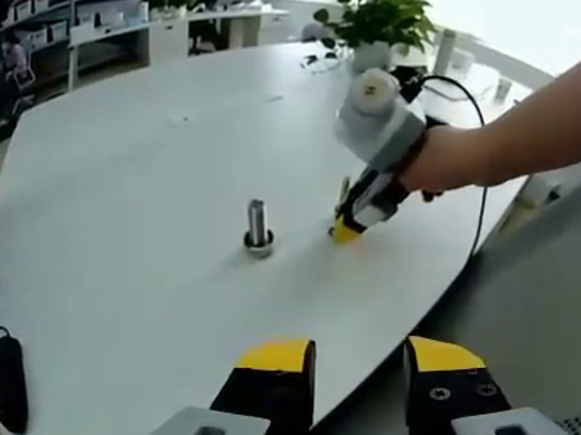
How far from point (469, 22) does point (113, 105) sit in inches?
106.76

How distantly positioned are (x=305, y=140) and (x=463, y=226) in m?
0.323

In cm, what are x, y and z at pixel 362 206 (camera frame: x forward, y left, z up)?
(30.0, -7.1, 1.1)

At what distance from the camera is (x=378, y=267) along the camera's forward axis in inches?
13.72

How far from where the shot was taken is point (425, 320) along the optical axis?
0.312 m

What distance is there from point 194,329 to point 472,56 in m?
1.723

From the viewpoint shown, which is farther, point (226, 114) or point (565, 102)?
point (226, 114)

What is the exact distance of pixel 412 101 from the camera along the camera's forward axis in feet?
0.800

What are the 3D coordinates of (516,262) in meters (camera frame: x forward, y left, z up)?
(0.286, -0.257, -0.056)

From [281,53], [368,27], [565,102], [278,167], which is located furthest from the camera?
[281,53]

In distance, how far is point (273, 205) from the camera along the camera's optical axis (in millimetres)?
428

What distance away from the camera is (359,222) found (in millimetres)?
319

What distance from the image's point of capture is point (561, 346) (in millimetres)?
166

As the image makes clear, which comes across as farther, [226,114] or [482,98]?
[482,98]

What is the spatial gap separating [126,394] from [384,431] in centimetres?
23.4

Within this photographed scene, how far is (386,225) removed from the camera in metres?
0.404

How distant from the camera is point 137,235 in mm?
375

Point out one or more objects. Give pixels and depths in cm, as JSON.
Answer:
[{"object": "white oval table", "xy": [130, 213], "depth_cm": 40.5}, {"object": "upright threaded steel stud", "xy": [257, 225], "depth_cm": 33.2}]
